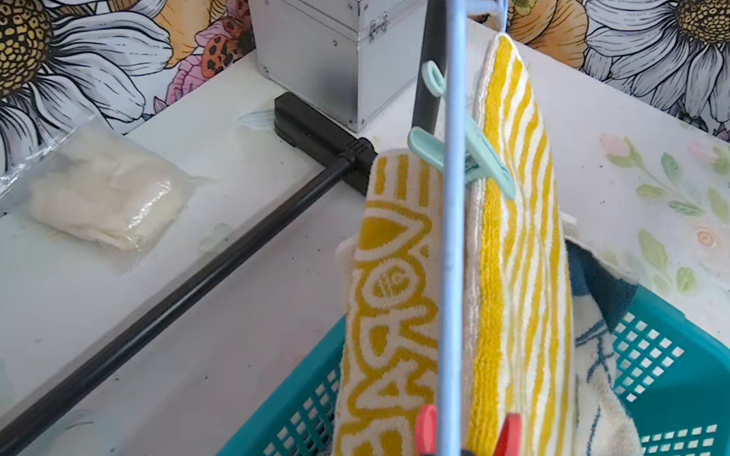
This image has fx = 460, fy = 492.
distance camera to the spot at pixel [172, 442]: 381 mm.
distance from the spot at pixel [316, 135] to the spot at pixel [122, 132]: 220 mm.
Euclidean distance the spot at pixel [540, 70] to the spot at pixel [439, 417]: 688 mm.
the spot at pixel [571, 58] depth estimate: 710 mm.
